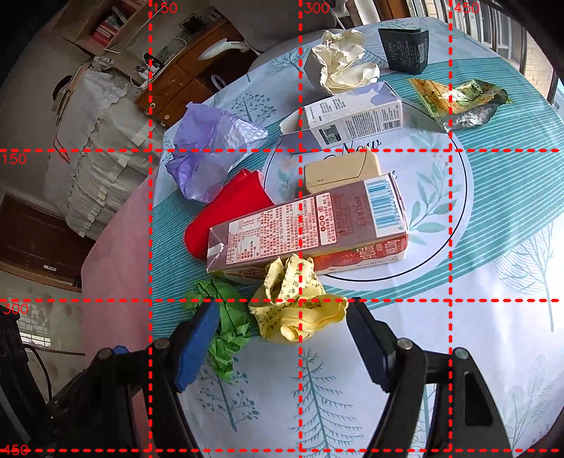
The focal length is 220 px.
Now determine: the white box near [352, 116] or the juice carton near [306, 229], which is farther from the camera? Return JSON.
{"estimate": "white box"}
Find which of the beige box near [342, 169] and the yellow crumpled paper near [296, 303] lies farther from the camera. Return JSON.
{"estimate": "beige box"}
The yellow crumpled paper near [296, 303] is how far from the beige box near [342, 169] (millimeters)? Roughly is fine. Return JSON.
{"estimate_mm": 101}
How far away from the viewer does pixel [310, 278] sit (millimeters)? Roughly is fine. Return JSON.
{"estimate_mm": 114}
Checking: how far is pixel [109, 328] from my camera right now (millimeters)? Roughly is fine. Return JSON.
{"estimate_mm": 676}
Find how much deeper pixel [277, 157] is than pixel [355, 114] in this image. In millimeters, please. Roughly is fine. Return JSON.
{"estimate_mm": 70}
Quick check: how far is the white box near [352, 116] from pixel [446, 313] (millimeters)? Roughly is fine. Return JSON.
{"estimate_mm": 167}
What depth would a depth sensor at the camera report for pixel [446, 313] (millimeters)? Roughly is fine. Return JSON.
{"estimate_mm": 110}
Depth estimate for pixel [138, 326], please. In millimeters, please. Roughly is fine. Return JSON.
{"estimate_mm": 529}
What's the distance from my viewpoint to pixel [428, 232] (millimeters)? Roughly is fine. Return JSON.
{"estimate_mm": 130}
